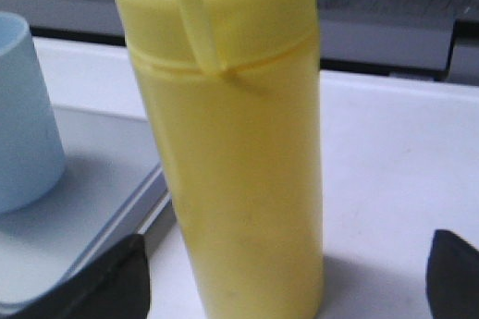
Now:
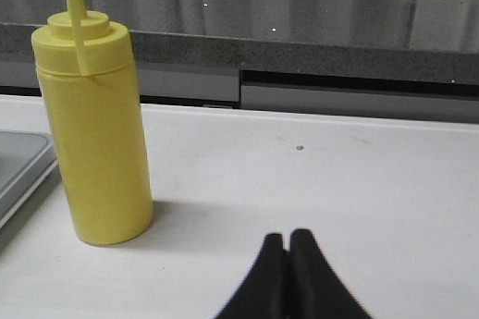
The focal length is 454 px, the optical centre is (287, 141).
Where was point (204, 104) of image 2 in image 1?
[391, 73]
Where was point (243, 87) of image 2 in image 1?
[457, 47]
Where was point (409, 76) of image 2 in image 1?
out of view
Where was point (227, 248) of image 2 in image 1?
out of view
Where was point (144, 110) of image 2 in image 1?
hidden
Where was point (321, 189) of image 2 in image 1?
out of view
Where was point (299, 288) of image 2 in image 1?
on the gripper
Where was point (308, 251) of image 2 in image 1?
on the gripper
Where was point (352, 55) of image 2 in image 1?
out of view
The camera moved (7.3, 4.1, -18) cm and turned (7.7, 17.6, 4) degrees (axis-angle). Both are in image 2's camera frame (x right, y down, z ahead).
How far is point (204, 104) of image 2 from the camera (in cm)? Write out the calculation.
Same point in image 1: (391, 73)
Lens distortion: small
Without the rotation = (391, 73) rotated by (-7.7, -17.6, -4) degrees = (247, 134)
Shift in x = 247 - 204 = 43 px
Pixels from centre = 247 - 287 = -40 px
Depth = (focal length * move right - pixels from centre * move ahead) / shift = (454 * 7.3 - (-40) * (-18)) / 43 = (3314.2 - 720) / 43 = 2594.2 / 43 = 60.3 cm
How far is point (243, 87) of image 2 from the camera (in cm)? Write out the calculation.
Same point in image 1: (457, 47)
Lens distortion: small
Without the rotation = (457, 47) rotated by (-7.7, -17.6, -4) degrees = (304, 107)
Shift in x = 304 - 243 = 61 px
Pixels from centre = 304 - 287 = 17 px
Depth = (focal length * move right - pixels from centre * move ahead) / shift = (454 * 7.3 - 17 * (-18)) / 61 = (3314.2 - (-306)) / 61 = 3620.2 / 61 = 59.3 cm
